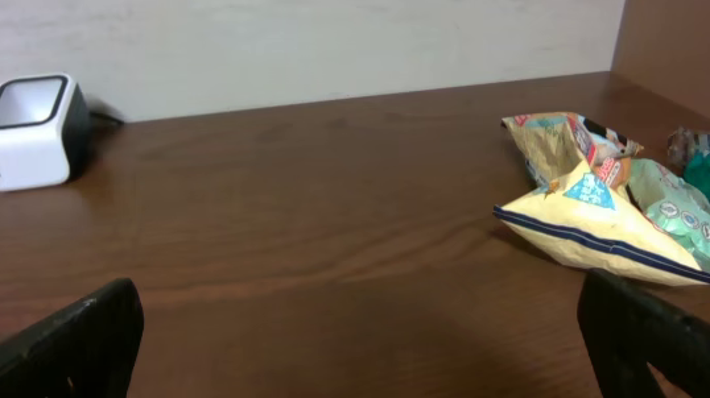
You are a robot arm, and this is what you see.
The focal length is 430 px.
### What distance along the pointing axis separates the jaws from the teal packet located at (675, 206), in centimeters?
20.0

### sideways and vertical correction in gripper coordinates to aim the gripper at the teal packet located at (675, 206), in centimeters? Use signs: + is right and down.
[+23.6, +9.0]

